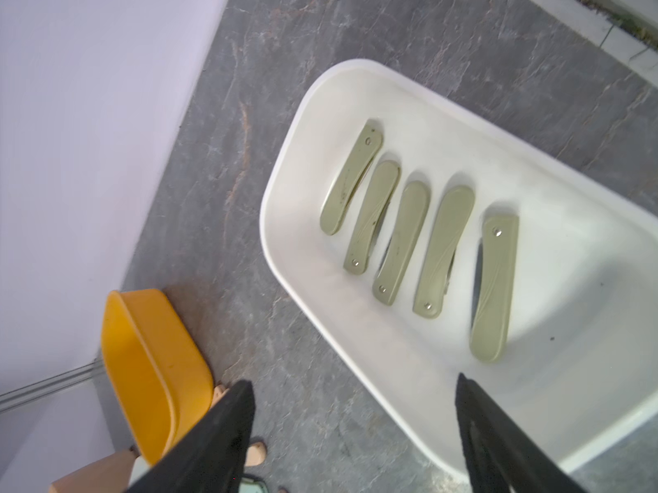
* **distance camera to the surface at (38,135):** 37.3 centimetres
* **deeper object, the surface at (142,409) vs the surface at (499,381):** The surface at (142,409)
* **the surface at (497,421) distance from viewpoint:** 7.1 centimetres
* **3D dist the surface at (142,409) to the surface at (615,88):** 64.4 centimetres
* **the surface at (66,174) z distance from camera:** 42.7 centimetres
* **front-most of the surface at (615,88), the surface at (104,443):** The surface at (615,88)
